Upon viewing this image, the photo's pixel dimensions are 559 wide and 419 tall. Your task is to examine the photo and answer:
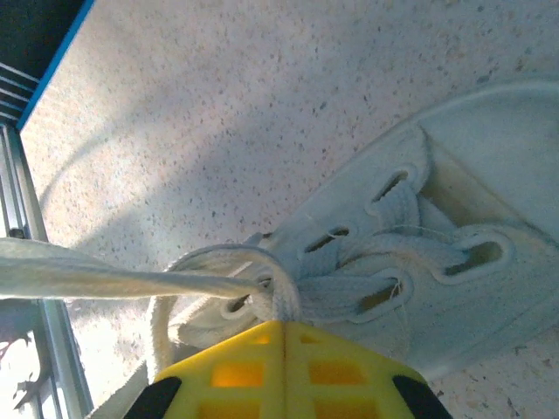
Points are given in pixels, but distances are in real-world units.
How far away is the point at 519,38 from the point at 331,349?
6.76 inches

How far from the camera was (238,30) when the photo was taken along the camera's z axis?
10.58 inches

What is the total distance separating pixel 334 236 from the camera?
0.12m

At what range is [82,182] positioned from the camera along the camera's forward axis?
1.185ft

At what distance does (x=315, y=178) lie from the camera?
204 millimetres

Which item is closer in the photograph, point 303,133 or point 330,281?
point 330,281

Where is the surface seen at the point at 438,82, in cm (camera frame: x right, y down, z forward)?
(8.1, -6.7, 17.4)

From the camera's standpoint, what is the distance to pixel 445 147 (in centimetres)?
12.0

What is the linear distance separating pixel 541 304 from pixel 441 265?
0.102 feet

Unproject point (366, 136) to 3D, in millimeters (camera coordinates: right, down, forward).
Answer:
(48, -43, 191)

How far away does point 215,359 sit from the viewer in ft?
0.23

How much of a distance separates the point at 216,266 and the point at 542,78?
0.16 m

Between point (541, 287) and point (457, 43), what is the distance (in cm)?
13.2

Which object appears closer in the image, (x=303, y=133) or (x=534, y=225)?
(x=534, y=225)

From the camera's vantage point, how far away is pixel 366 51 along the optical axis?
0.20 meters

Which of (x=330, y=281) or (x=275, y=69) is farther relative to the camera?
(x=275, y=69)

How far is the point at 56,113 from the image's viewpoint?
435 millimetres

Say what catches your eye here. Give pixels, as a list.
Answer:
- laces [349,283]
- crossing [272,296]
